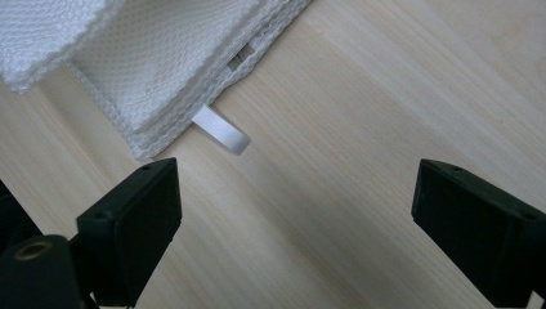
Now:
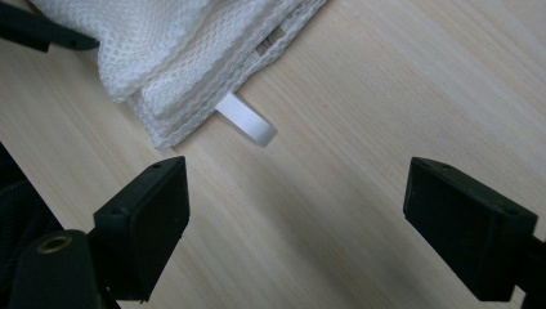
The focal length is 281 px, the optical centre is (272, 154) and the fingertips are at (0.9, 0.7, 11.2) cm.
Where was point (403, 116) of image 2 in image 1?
[364, 123]
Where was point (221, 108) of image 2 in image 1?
[197, 120]
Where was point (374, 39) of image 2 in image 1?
[335, 53]
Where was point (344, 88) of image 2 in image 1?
[310, 98]
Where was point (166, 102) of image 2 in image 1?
[144, 118]
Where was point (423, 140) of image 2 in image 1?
[383, 145]
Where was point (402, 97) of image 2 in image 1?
[362, 105]
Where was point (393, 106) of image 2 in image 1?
[355, 113]
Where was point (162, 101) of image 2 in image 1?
[140, 117]
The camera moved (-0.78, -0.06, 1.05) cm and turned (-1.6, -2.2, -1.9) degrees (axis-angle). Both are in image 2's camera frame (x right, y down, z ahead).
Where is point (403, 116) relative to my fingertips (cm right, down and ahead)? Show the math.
Match in image 1: (364, 123)
Lens distortion: small
With the camera's turn undone = (364, 123) rotated by (1.6, 2.2, 1.9) degrees = (378, 118)
Disparity in x = 378 - 403 = -25 px
Pixels from centre = 378 - 272 = 106 px
Depth = (focal length * move right - pixels from centre * move ahead) / disparity = (281 * (-0.78) - 106 * 1.05) / (-25) = (-219.18 - 111.3) / (-25) = -330.48 / (-25) = 13.2 cm
Right of the camera = (x - centre x) * depth / focal length = (403 - 272) * 13.2 / 281 = 6.2 cm
Down from the camera = (y - centre y) * depth / focal length = (116 - 154) * 13.2 / 281 = -1.8 cm
Offset = (right, down, depth) - fingertips = (6.2, -1.8, 13.2) - (0.9, 0.7, 11.2) = (5.3, -2.5, 2.0) cm
Between the fingers? no
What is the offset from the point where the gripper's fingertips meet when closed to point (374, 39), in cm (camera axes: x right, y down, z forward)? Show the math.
Match in image 1: (335, 53)
Lens distortion: small
With the camera's turn undone = (335, 53) rotated by (1.6, 2.2, 1.9) degrees = (351, 45)
Disparity in x = 351 - 374 = -23 px
Pixels from centre = 351 - 272 = 79 px
Depth = (focal length * move right - pixels from centre * move ahead) / disparity = (281 * (-0.78) - 79 * 1.05) / (-23) = (-219.18 - 82.95) / (-23) = -302.13 / (-23) = 13.1 cm
Right of the camera = (x - centre x) * depth / focal length = (374 - 272) * 13.1 / 281 = 4.8 cm
Down from the camera = (y - centre y) * depth / focal length = (39 - 154) * 13.1 / 281 = -5.4 cm
Offset = (right, down, depth) - fingertips = (4.8, -5.4, 13.1) - (0.9, 0.7, 11.2) = (3.9, -6.1, 1.9) cm
Between the fingers? no
